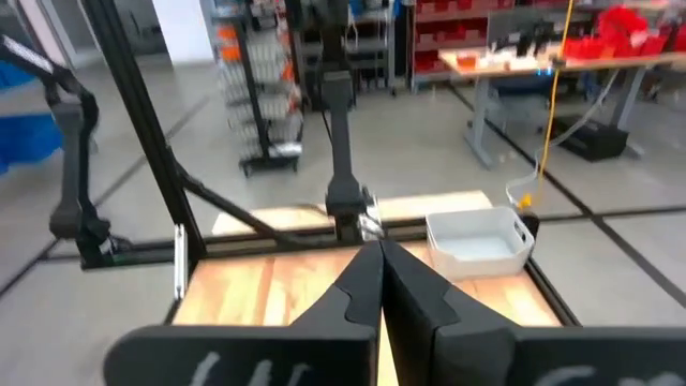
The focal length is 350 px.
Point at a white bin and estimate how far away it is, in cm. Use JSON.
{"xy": [479, 239], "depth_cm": 77.5}
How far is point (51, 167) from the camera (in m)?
3.227
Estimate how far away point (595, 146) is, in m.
2.460
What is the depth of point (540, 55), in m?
2.341
